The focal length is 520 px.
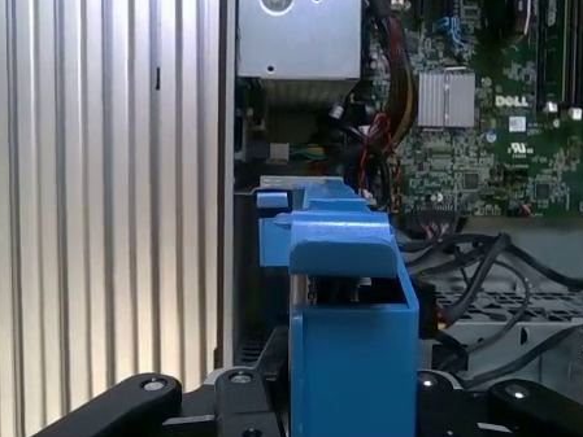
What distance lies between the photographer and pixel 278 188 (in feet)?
0.90

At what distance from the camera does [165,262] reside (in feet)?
1.40

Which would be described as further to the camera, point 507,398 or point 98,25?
point 98,25

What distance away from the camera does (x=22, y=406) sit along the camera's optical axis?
0.43m

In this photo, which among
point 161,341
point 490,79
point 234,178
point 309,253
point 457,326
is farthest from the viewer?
point 161,341

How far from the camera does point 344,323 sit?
97 mm

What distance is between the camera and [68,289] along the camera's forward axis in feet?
1.39

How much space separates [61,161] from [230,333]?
0.25 meters

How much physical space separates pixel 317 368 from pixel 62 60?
398 millimetres

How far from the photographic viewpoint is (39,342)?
0.43 m

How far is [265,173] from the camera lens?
31.9 centimetres

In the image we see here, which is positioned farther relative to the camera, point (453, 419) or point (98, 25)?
point (98, 25)

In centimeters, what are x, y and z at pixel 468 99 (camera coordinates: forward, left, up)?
(39.7, -13.7, 9.3)

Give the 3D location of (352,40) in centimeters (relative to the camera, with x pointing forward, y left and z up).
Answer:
(25.6, -3.1, 9.0)

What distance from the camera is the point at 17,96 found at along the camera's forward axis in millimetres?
408

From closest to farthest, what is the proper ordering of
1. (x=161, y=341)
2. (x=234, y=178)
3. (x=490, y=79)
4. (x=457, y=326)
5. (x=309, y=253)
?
1. (x=309, y=253)
2. (x=234, y=178)
3. (x=457, y=326)
4. (x=490, y=79)
5. (x=161, y=341)

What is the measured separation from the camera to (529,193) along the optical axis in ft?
1.36

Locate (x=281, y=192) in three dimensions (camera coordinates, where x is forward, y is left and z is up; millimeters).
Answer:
(271, 6, 14)

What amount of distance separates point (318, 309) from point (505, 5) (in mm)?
361

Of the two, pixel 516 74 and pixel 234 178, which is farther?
pixel 516 74

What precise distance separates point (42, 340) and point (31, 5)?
276mm

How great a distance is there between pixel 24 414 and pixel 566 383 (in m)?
0.41

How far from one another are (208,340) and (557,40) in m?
0.36
